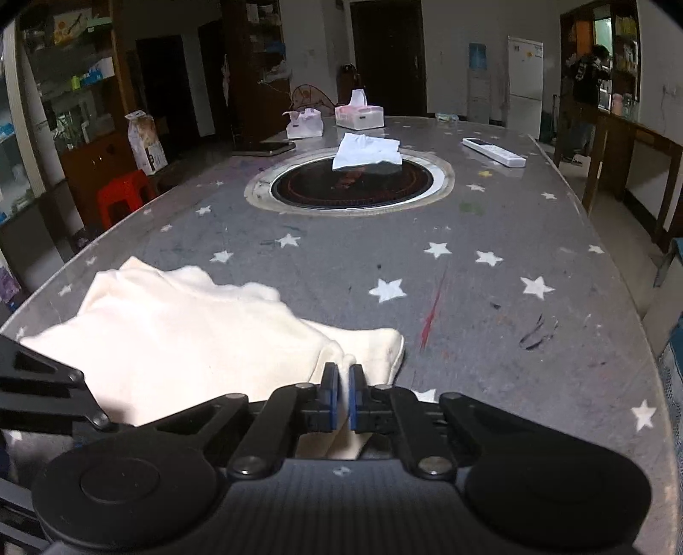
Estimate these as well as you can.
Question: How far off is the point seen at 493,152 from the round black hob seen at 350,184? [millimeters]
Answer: They're about 285 mm apart.

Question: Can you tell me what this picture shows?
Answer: A black gripper is at a cream-coloured cloth on a grey table with white stars, in a room with shelves, a fridge and a water dispenser.

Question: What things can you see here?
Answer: Cloth, table, tissue packs, red stool, fan, fridge, shelves, gripper

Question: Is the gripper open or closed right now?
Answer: The gripper looks closed, with its tips almost together.

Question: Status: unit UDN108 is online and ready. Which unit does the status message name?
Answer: UDN108

